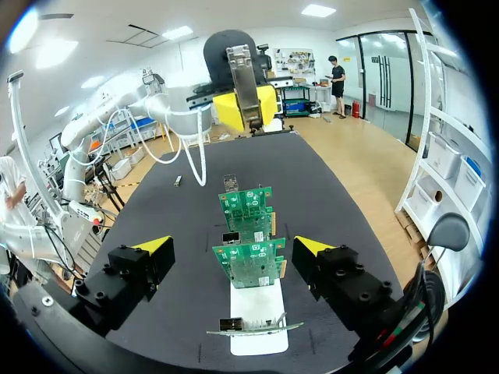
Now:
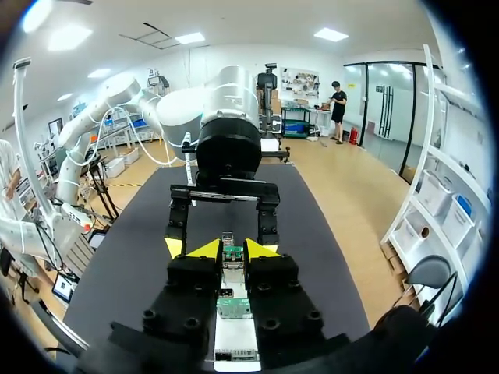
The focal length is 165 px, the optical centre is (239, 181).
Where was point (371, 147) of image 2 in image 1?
[374, 119]
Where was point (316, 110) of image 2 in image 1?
[314, 87]
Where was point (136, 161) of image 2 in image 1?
[141, 160]
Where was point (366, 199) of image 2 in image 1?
[376, 170]
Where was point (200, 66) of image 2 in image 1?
[193, 58]
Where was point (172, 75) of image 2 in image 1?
[165, 71]
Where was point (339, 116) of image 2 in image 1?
[339, 91]
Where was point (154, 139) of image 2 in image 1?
[157, 136]
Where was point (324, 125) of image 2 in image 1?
[325, 100]
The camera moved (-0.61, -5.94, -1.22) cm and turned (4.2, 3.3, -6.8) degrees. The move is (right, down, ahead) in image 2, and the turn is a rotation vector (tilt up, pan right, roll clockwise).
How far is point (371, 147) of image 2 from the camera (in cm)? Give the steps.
Match in image 1: (374, 119)
Lens distortion: too large to triangulate
Depth by eye ≈ 302.7 cm
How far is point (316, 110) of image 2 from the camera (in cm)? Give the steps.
Match in image 1: (314, 87)
Lens distortion: too large to triangulate
Depth by eye ≈ 346.8 cm
